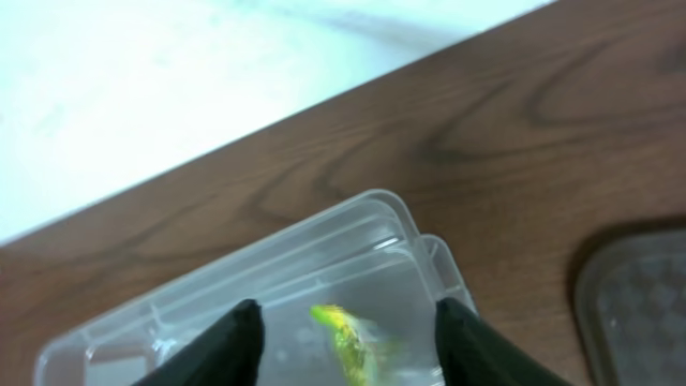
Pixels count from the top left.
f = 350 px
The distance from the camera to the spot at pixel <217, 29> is 29.3 cm.
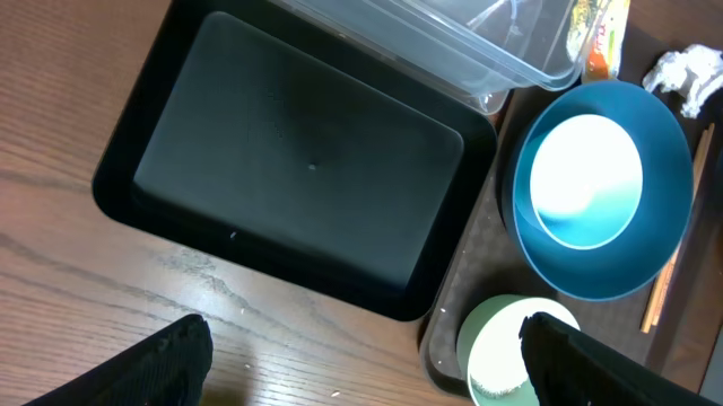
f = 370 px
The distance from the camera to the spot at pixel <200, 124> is 29.5 cm.
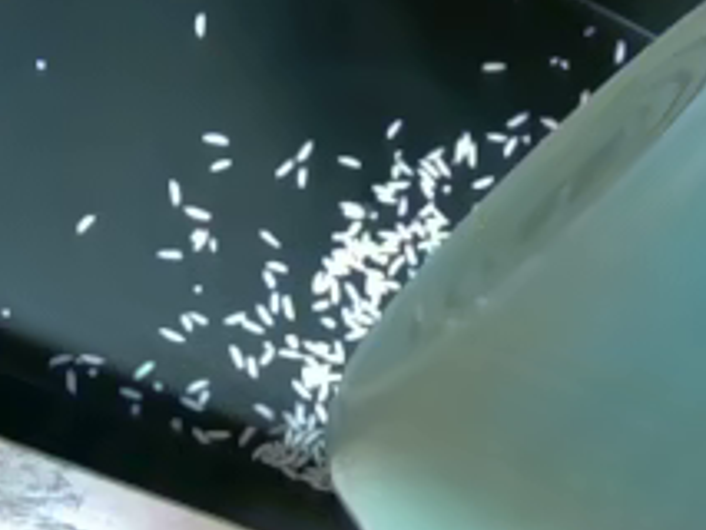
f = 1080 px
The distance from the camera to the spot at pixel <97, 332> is 31.7 cm.
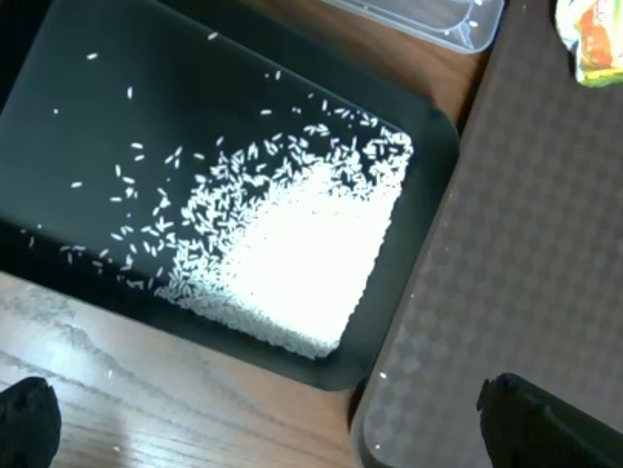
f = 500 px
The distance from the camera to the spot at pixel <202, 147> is 31.1 cm.
